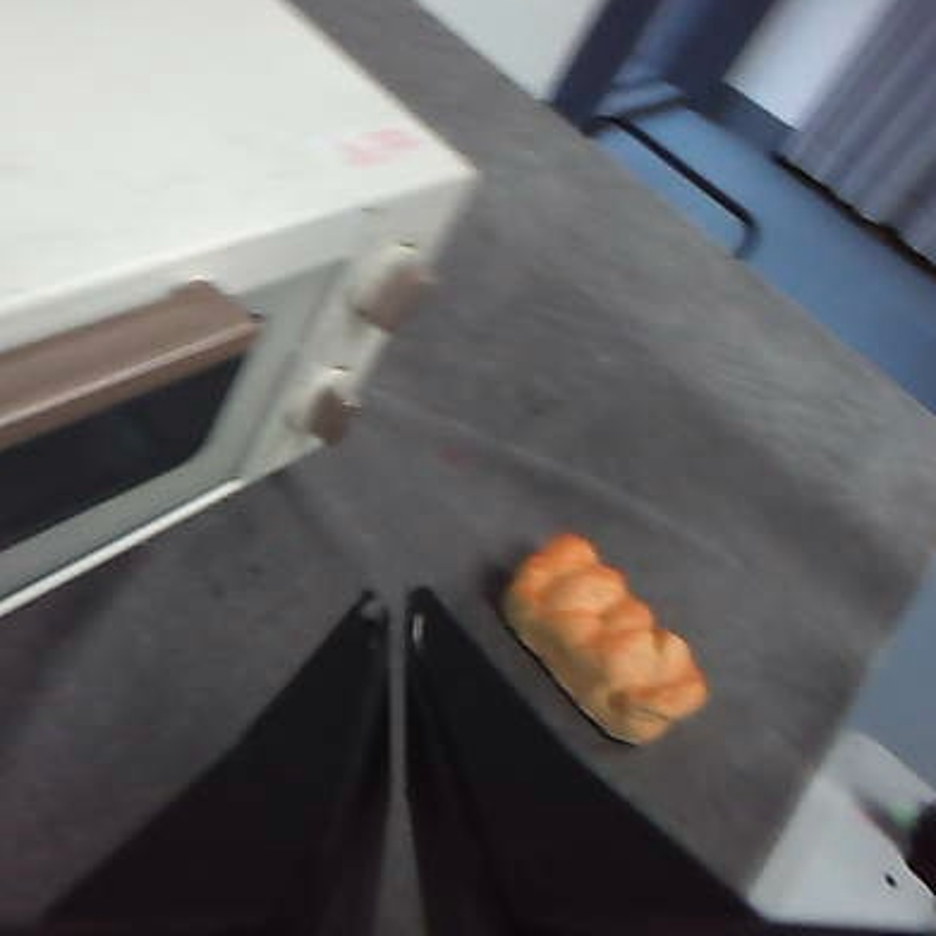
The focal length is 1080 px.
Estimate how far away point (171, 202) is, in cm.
34.7
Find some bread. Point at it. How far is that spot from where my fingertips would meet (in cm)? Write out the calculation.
Where the fingertips would meet: pixel (407, 623), depth ≈ 12.3 cm
Bread: pixel (628, 671), depth ≈ 51.0 cm
Ahead = object depth − fingertip depth = 51.0 − 12.3 = 38.7 cm
Right of the fingertips ≈ 10.7 cm
Down from the fingertips ≈ 11.5 cm
Total distance = √(ahead² + right² + down²) = √(38.7² + 10.7² + 11.5²) = 41.8 cm
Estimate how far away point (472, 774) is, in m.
0.08
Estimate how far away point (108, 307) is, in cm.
31.7
